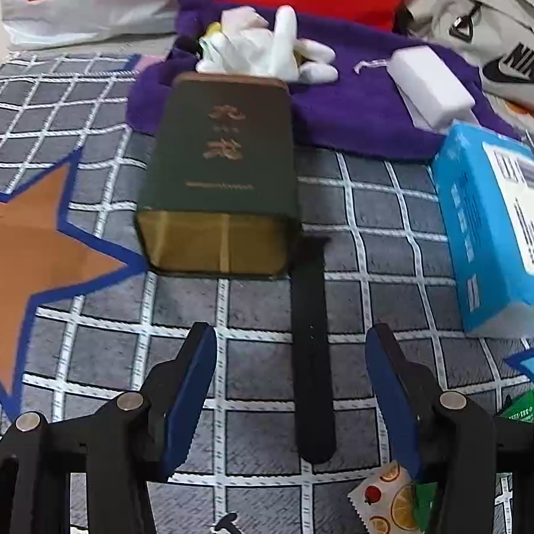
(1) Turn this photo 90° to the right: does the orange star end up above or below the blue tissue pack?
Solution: Above.
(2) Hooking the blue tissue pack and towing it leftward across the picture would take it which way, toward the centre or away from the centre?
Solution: Toward the centre.
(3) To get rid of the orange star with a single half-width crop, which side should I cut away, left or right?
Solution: Left.
